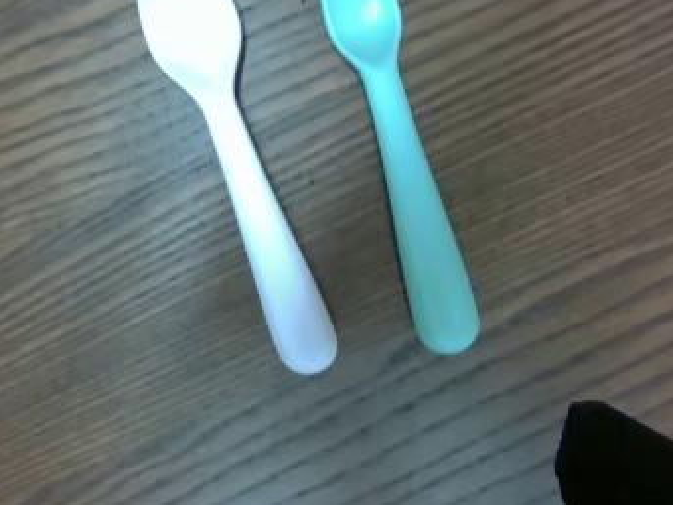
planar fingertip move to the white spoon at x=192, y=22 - 0.7 inches to the left / 1.4 inches up
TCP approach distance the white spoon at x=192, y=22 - 6.0 inches
